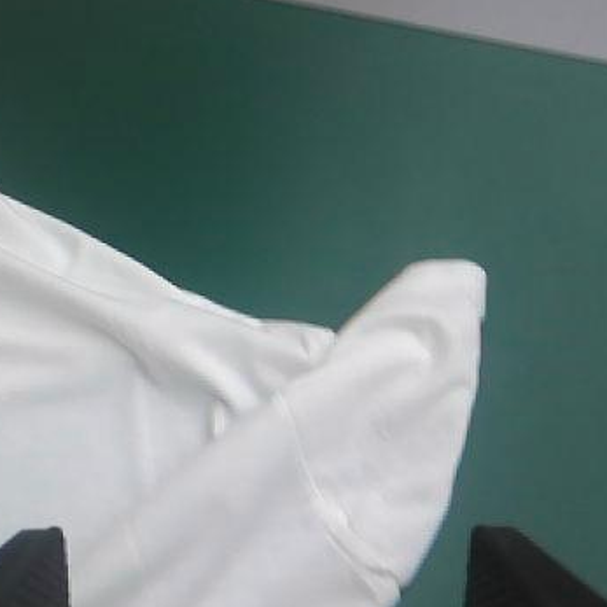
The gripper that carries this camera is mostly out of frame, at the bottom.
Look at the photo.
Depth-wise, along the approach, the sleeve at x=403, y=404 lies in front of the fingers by 326 mm.
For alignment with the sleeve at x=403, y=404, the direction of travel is right.
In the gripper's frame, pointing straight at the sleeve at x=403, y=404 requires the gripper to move down.
